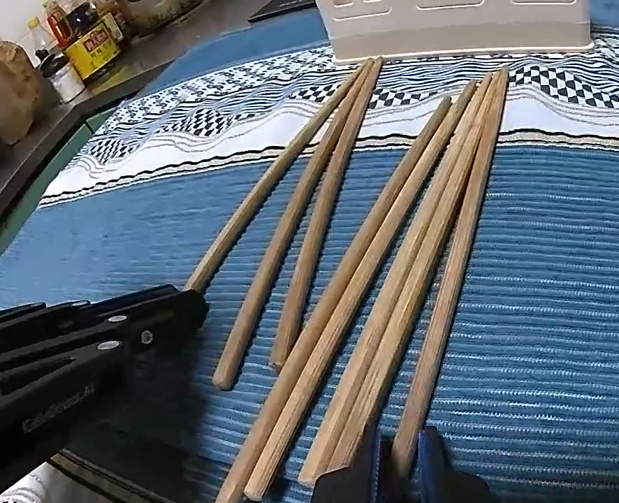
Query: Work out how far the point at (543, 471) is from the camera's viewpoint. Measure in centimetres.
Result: 9.4
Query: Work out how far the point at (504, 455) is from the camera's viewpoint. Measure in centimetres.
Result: 10.2
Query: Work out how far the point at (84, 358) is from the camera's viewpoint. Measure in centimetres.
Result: 10.5
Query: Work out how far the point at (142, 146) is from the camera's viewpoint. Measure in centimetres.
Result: 34.4
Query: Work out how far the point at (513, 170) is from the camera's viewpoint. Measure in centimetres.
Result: 17.1
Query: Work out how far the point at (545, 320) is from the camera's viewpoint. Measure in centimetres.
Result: 12.3
